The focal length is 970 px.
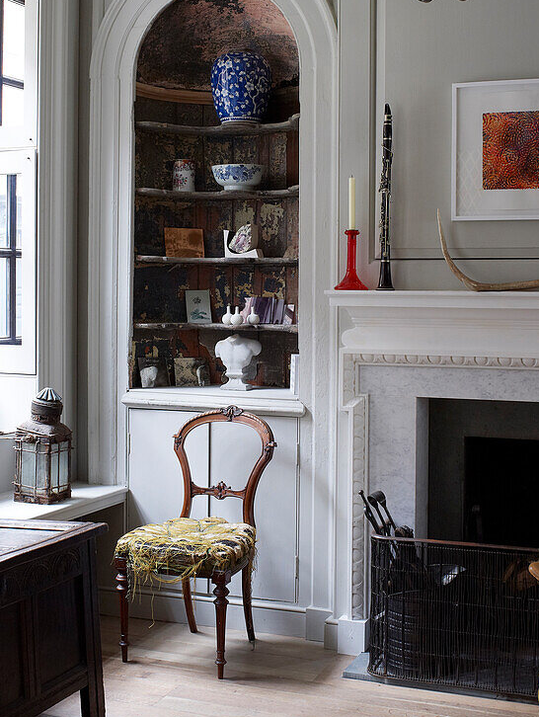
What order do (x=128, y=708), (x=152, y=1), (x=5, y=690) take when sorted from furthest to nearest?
1. (x=152, y=1)
2. (x=128, y=708)
3. (x=5, y=690)

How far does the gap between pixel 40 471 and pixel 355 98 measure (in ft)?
6.70

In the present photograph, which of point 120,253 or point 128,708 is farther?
point 120,253

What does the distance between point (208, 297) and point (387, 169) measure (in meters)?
1.33

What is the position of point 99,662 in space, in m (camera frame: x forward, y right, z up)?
(3.38, -0.58, -1.04)

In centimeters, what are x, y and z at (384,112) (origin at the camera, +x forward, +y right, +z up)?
(393, 47, 101)

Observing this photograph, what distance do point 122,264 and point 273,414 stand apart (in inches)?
39.3

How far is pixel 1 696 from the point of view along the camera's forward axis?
2948mm

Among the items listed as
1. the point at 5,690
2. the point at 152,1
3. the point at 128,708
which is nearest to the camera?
the point at 5,690

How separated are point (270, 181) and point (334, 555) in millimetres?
1841

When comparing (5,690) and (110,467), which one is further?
(110,467)

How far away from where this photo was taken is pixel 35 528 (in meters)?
3.31

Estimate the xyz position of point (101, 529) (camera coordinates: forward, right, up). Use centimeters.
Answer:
(345, -59, -60)

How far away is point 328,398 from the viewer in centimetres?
418

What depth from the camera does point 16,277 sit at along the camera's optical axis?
4444mm

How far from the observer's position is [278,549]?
4.29 meters

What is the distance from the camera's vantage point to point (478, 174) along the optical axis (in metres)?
3.80

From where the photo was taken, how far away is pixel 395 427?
398 cm

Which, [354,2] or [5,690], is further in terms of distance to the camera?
[354,2]

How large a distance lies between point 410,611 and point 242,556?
67 cm

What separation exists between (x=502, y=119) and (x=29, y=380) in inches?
91.8

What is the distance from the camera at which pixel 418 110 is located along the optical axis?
12.7 feet

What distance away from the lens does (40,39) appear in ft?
14.0
